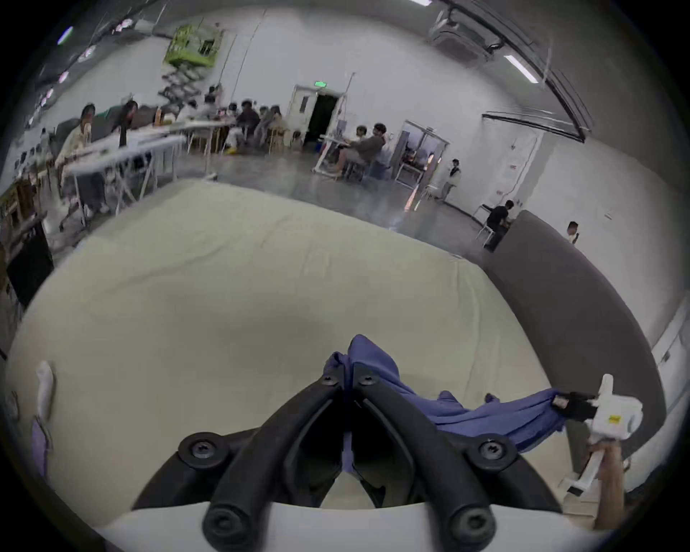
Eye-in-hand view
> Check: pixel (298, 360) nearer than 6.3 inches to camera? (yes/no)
No
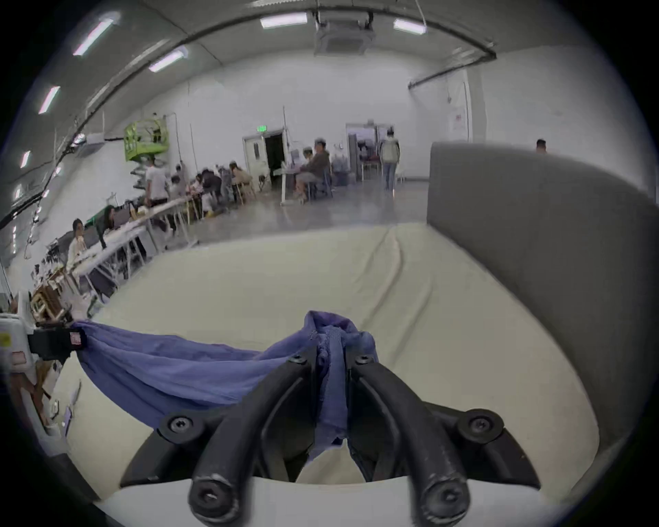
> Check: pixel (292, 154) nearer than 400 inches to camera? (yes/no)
Yes
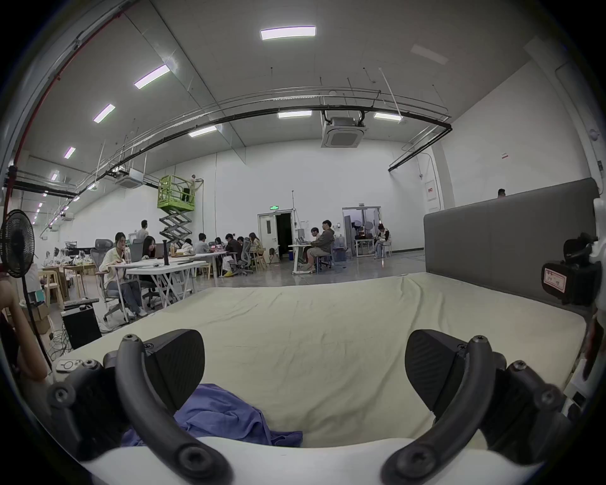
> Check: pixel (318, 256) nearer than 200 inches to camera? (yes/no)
Yes
